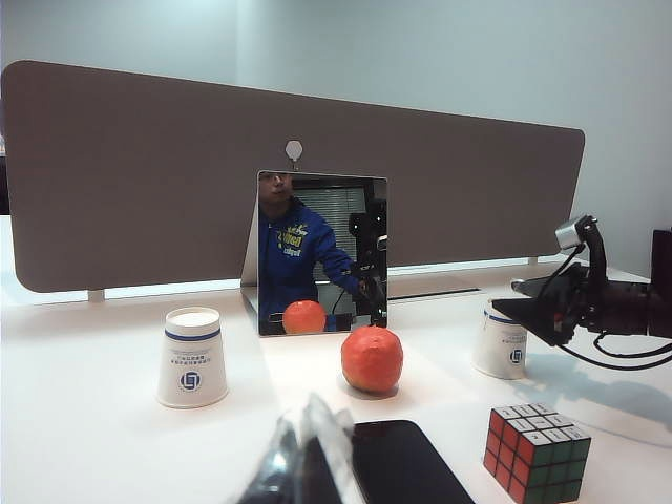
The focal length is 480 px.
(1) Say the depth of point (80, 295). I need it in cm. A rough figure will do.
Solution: roughly 76 centimeters
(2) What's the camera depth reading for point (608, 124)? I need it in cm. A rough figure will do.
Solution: roughly 142 centimeters
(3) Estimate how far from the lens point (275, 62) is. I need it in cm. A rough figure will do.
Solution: roughly 397 centimeters
